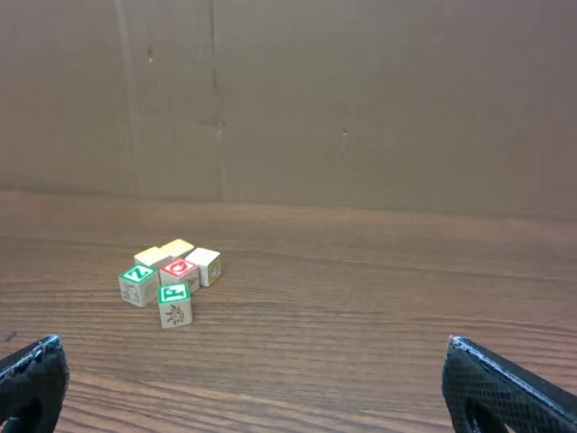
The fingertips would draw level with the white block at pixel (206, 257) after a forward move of 31cm.
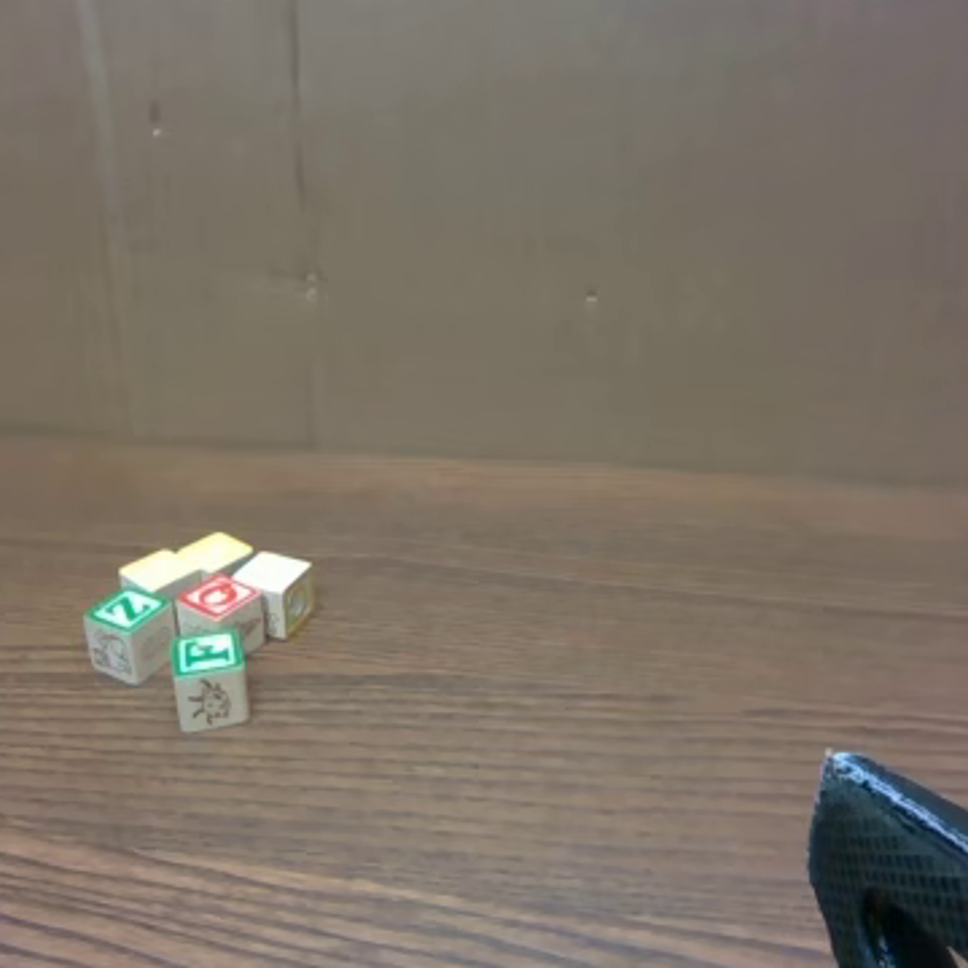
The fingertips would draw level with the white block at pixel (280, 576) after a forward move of 30cm.
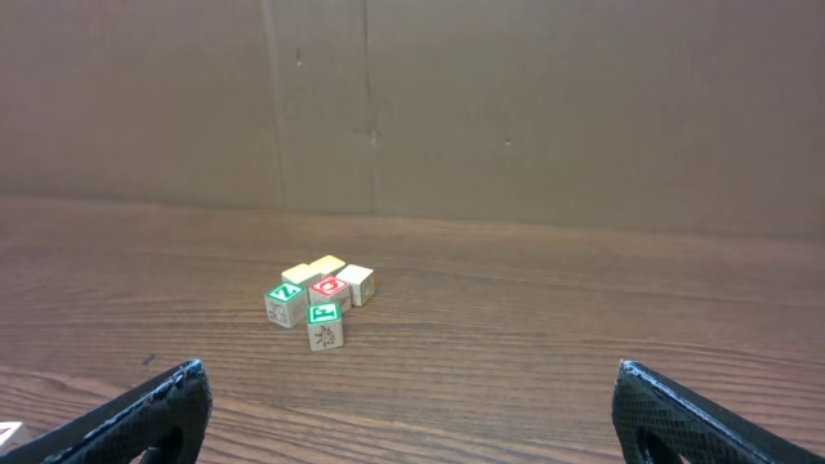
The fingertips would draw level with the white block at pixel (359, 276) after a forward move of 30cm.
